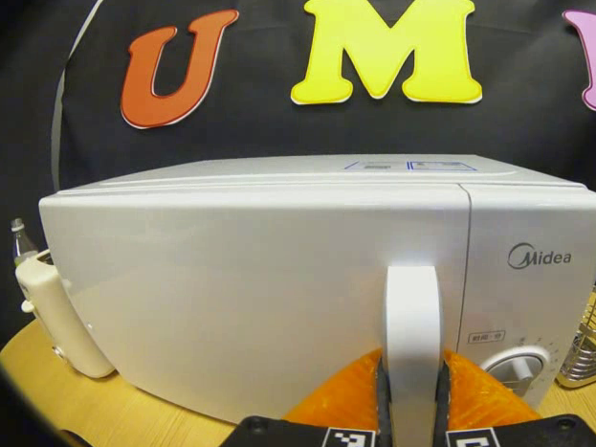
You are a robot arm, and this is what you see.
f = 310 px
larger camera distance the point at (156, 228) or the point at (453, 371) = The point at (156, 228)
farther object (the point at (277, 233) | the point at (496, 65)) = The point at (496, 65)
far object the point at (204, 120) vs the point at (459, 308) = The point at (204, 120)
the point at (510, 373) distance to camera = 114 mm
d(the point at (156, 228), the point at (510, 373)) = 201 mm
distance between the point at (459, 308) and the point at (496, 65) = 542 mm
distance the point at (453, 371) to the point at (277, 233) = 95 mm
